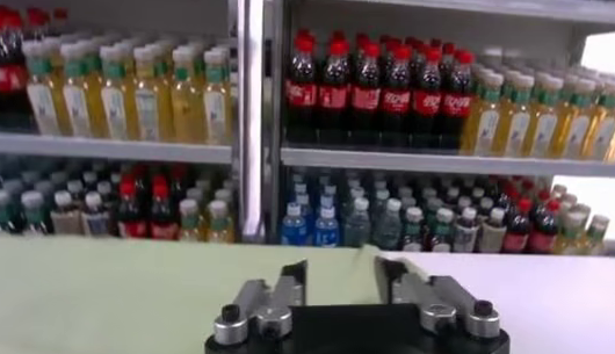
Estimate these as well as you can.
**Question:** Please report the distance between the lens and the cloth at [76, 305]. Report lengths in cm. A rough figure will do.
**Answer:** around 28 centimetres

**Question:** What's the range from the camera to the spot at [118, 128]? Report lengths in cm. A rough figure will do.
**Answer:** around 88 centimetres

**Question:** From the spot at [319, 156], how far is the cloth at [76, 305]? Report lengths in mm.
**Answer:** around 634 millimetres

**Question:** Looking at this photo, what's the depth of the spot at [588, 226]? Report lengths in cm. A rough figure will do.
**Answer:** around 97 centimetres

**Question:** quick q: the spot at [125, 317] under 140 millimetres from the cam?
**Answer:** no

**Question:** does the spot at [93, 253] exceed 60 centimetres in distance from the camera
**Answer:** no

